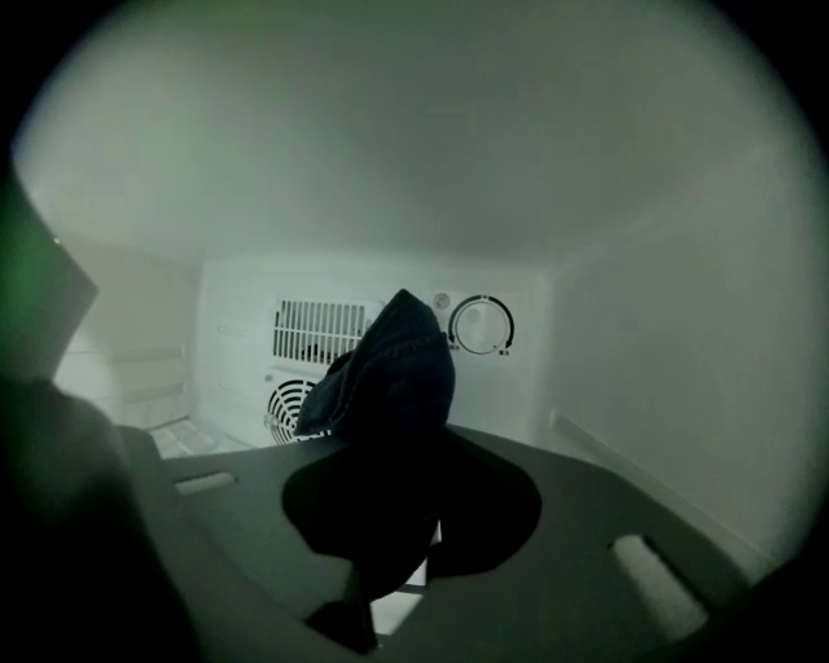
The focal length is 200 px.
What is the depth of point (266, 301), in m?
0.141
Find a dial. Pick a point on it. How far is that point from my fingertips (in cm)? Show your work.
Where the fingertips would meet: pixel (406, 419), depth ~ 10.7 cm
Dial: pixel (481, 325), depth ~ 12.6 cm
Forward = object depth - fingertip depth = 12.6 - 10.7 = 1.9 cm
Right of the fingertips ~ 4.8 cm
Down from the fingertips ~ -5.4 cm
Straight-line distance = sqrt(forward**2 + right**2 + down**2) = sqrt(1.9**2 + 4.8**2 + (-5.4)**2) = 7.5 cm
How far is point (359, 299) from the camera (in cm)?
13.4
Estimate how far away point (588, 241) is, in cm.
7.6
